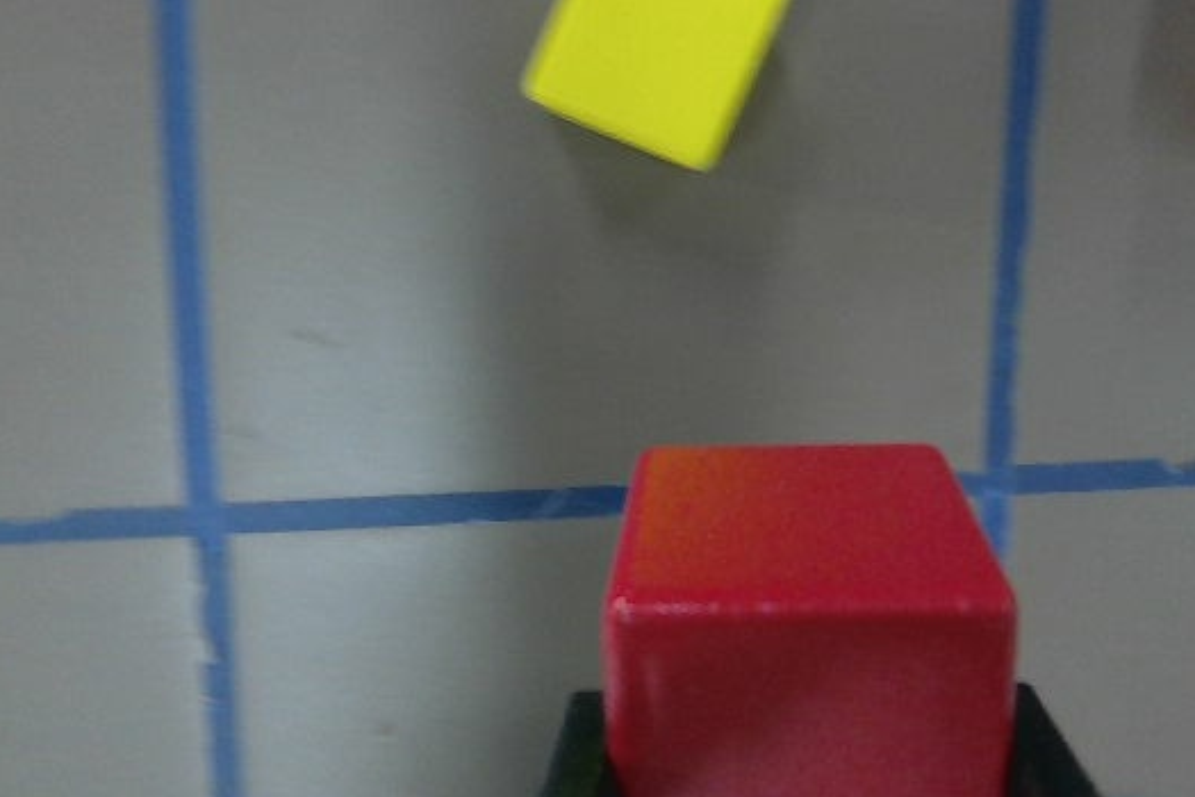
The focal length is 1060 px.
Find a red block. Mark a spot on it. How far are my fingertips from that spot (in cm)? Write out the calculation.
Where the fingertips would meet: pixel (795, 745), depth ≈ 16.0 cm
Red block: pixel (811, 613), depth ≈ 12.6 cm
Forward = object depth - fingertip depth = 12.6 - 16.0 = -3.4 cm
Right of the fingertips ≈ -0.1 cm
Down from the fingertips ≈ -2.8 cm
Total distance = √(forward² + right² + down²) = √((-3.4)² + (-0.1)² + (-2.8)²) = 4.4 cm
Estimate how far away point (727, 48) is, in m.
0.27
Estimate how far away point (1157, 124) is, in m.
0.30
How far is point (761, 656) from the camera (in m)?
0.13
